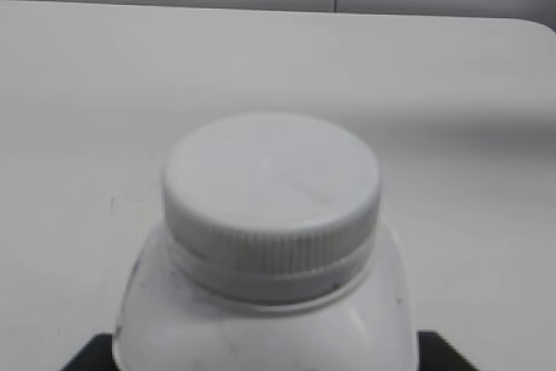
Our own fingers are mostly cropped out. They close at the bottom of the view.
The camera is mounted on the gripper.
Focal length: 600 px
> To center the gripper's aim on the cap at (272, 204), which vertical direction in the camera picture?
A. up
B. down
A
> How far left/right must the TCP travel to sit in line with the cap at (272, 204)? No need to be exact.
Right 1 mm.
